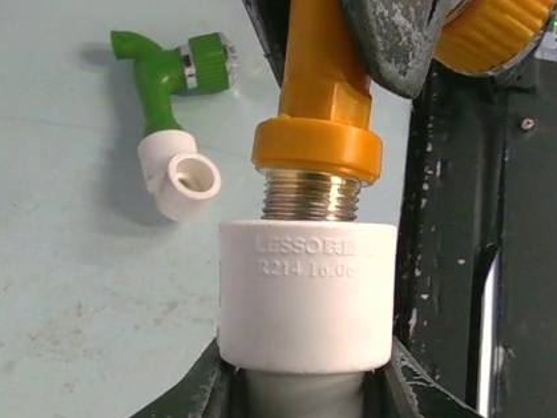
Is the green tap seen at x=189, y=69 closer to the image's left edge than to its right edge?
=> Yes.
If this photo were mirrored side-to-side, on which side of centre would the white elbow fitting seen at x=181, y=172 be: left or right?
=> Right.
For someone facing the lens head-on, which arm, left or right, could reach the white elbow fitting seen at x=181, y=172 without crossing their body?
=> Right.
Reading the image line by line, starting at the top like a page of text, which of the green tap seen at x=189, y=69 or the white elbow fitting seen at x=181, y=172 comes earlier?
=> The green tap.
